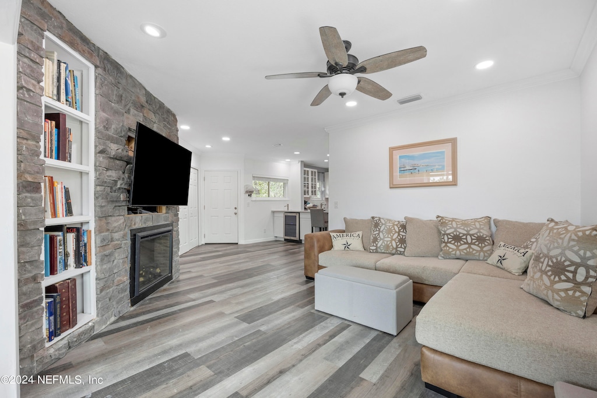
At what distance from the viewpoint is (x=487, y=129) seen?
10.2 feet

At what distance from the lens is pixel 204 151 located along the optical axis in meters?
6.63

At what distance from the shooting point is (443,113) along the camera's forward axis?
3412 mm

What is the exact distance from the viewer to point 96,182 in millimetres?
2215

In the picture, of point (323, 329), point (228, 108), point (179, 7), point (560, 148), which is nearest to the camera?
point (179, 7)

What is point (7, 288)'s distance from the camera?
120 centimetres

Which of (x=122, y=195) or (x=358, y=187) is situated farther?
(x=358, y=187)

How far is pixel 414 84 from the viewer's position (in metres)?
2.92

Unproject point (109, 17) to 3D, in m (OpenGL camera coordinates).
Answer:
(-1.33, 1.28, -1.86)

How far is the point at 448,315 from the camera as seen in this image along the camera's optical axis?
1490mm

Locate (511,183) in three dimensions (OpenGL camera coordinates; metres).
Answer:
(2.40, 0.17, -2.96)

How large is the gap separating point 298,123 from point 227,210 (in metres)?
3.57

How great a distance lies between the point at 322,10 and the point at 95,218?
238cm

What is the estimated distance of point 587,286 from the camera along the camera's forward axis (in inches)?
56.0

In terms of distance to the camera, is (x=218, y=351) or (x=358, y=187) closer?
(x=218, y=351)

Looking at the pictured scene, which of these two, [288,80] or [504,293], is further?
[288,80]

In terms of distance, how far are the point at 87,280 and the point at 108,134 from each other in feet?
4.17

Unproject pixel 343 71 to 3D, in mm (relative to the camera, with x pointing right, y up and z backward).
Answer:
(362, 1032, -2141)

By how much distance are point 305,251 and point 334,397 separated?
2.24m

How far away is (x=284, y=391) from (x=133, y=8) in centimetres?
260

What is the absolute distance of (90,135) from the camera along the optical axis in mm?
2201

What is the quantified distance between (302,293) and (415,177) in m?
2.16

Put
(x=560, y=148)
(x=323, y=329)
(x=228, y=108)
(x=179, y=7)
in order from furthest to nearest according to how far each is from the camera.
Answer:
1. (x=228, y=108)
2. (x=560, y=148)
3. (x=323, y=329)
4. (x=179, y=7)
